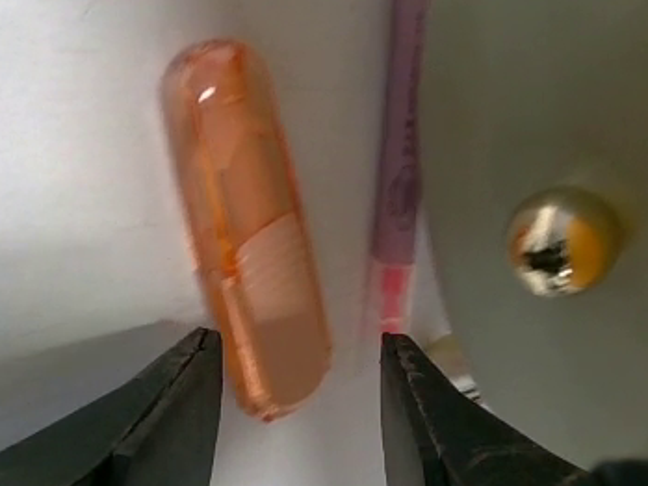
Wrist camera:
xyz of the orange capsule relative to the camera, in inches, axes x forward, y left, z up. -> [5.6, 0.7, 0.7]
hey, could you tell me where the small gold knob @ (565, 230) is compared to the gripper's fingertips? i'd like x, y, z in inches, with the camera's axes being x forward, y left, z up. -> [-0.2, -2.1, 0.9]
